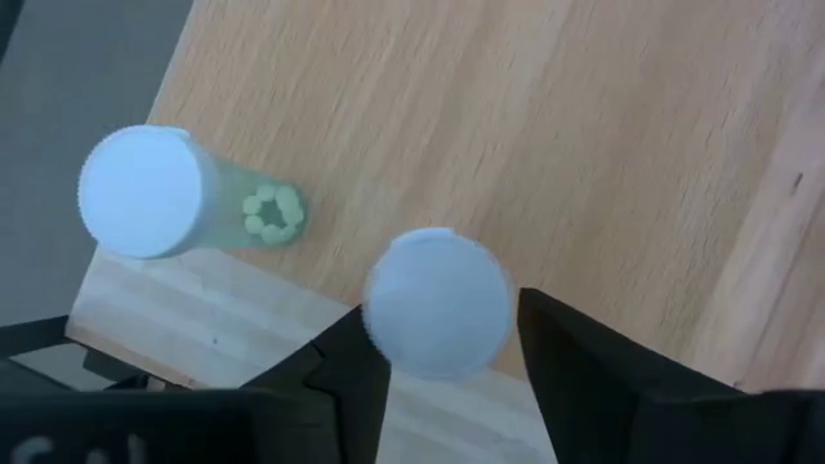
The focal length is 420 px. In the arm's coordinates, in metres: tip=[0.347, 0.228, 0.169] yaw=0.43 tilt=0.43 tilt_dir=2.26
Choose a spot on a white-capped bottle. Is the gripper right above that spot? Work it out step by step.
White-capped bottle: at (436, 306)
Spot straight below the gripper: (455, 308)
Offset right in the image ≈ -0.002 m
Offset up in the image ≈ 0.005 m
Image right, in the arm's axes = (cos(yaw), sin(yaw)) = (cos(0.43), sin(0.43)) = (0.909, 0.417)
Image up, in the arm's axes = (-sin(yaw), cos(yaw)) = (-0.417, 0.909)
Move = offset right · image right + offset up · image up = -0.002 · (0.909, 0.417) + 0.005 · (-0.417, 0.909) = (-0.004, 0.004) m
New position = tip + move = (0.347, 0.228) + (-0.004, 0.004) = (0.343, 0.232) m
Length of the move = √((-0.004)² + 0.004²) = 0.006 m
Lined up (within 0.02 m)? 0.006 < 0.02, so yes
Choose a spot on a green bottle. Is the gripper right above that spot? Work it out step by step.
Green bottle: at (174, 200)
Spot straight below the gripper: (455, 308)
Offset right in the image ≈ -0.053 m
Offset up in the image ≈ 0.024 m
Image right, in the arm's axes = (cos(yaw), sin(yaw)) = (cos(0.43), sin(0.43)) = (0.909, 0.417)
Image up, in the arm's axes = (-sin(yaw), cos(yaw)) = (-0.417, 0.909)
Move = offset right · image right + offset up · image up = -0.053 · (0.909, 0.417) + 0.024 · (-0.417, 0.909) = (-0.058, 0.000) m
New position = tip + move = (0.347, 0.228) + (-0.058, 0.000) = (0.289, 0.228) m
Length of the move = √((-0.058)² + 0.000²) = 0.058 m
Lined up (within 0.02 m)? 0.058 ≥ 0.02, so no
